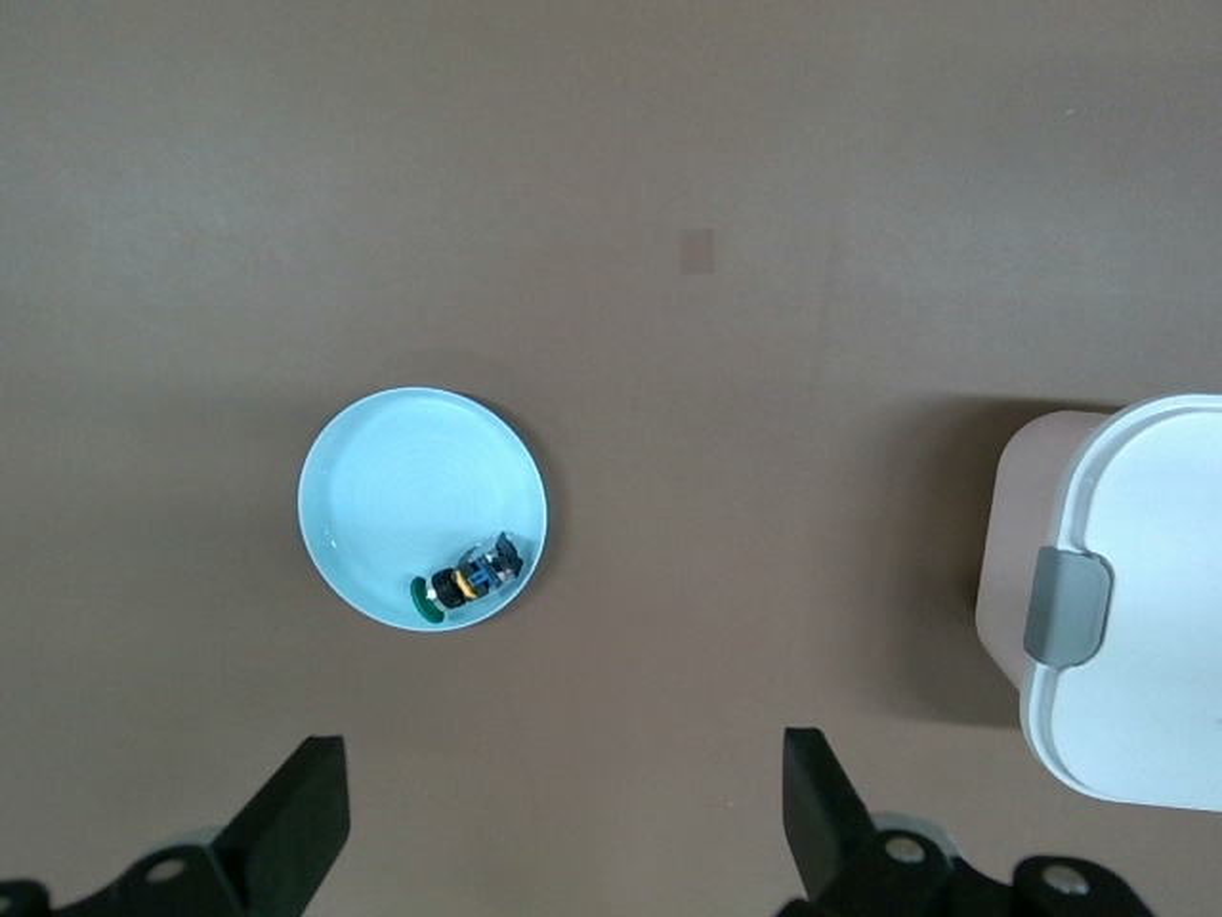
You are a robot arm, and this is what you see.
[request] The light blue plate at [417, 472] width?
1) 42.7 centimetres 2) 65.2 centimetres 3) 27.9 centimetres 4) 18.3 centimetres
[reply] 4
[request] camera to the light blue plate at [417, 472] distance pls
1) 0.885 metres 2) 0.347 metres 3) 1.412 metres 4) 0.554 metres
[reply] 4
